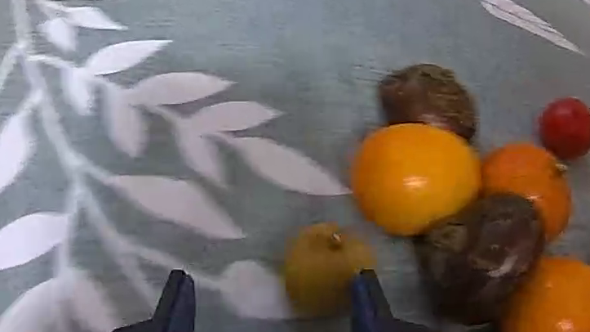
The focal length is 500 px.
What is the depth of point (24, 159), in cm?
15.9
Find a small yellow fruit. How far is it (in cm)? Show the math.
Pixel: (326, 266)
Opposite edges: (292, 309), (346, 232)
Apparent span = sqrt((346 - 292)^2 + (309 - 232)^2) = 94 px
Actual span ≈ 2.6 cm
Depth = focal length * actual span / apparent span = 500 * 2.6 / 94 = 13.8 cm
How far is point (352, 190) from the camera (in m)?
0.163
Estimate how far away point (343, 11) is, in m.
0.258
